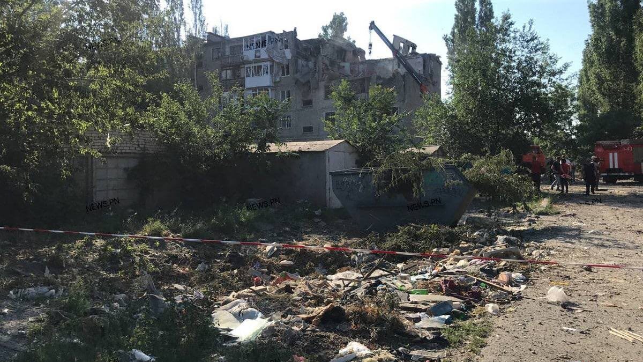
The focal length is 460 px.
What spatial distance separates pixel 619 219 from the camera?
12828mm

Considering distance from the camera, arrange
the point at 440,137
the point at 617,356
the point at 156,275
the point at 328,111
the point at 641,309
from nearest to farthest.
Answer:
1. the point at 617,356
2. the point at 641,309
3. the point at 156,275
4. the point at 440,137
5. the point at 328,111

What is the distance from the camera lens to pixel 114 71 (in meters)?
8.92

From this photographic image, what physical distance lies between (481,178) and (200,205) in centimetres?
882

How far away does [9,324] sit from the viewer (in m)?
4.89

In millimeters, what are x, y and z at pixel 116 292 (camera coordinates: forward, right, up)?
(6473, -2860, -1548)

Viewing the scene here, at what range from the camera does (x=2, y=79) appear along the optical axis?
7.52m

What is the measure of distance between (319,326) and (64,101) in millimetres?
6384

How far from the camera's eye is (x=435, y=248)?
364 inches

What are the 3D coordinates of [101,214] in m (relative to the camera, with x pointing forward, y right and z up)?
(12.29, -5.84, -0.88)

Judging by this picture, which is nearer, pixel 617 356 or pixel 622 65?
pixel 617 356

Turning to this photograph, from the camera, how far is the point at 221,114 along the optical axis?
1559 centimetres

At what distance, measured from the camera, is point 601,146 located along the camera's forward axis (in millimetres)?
28047

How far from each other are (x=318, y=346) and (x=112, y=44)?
7.23m

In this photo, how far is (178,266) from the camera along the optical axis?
8203 millimetres

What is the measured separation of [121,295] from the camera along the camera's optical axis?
6.25 meters

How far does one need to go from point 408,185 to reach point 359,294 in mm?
4994

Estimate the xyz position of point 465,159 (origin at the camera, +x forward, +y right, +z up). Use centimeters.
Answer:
(1296, 402, 60)

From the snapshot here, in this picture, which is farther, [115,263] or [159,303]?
[115,263]

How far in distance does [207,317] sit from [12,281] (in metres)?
3.46

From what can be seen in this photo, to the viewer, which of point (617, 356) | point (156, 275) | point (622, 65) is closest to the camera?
point (617, 356)

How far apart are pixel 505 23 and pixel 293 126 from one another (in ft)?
82.7

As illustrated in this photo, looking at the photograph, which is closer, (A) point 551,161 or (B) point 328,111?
(A) point 551,161
